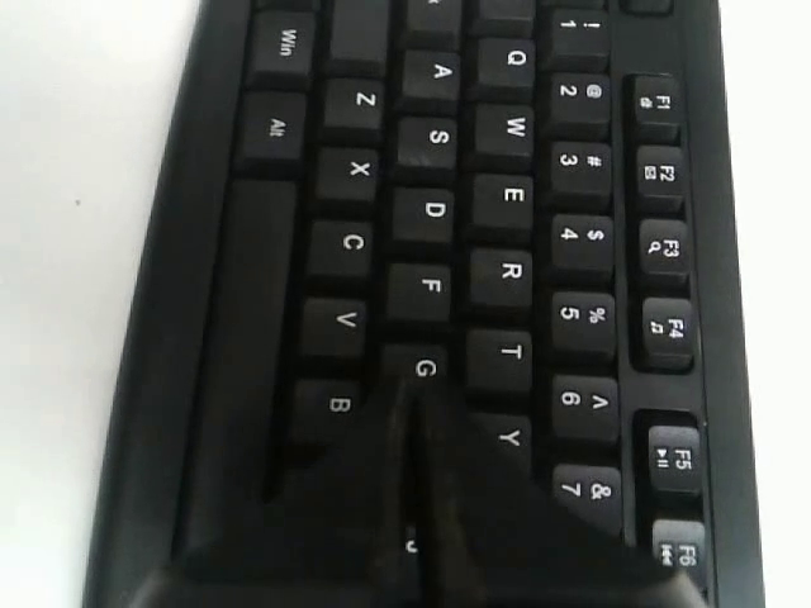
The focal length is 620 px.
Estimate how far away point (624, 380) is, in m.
0.142
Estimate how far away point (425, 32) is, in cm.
16.2
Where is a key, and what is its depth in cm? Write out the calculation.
Location: (271, 129)
Edges: (268, 177), (272, 93)
Apparent size = sqrt((272 - 268)^2 + (177 - 93)^2) = 84 px
Actual size: about 2.2 cm
Distance from the camera = focal length * actual size / apparent size = 620 * 2.2 / 84 = 16.2 cm
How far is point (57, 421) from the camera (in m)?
0.154
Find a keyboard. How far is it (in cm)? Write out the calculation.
Location: (474, 193)
Edges: (133, 304), (739, 304)
Apparent size = 739 - 133 = 606 px
Actual size: about 14.3 cm
Distance from the camera = focal length * actual size / apparent size = 620 * 14.3 / 606 = 14.6 cm
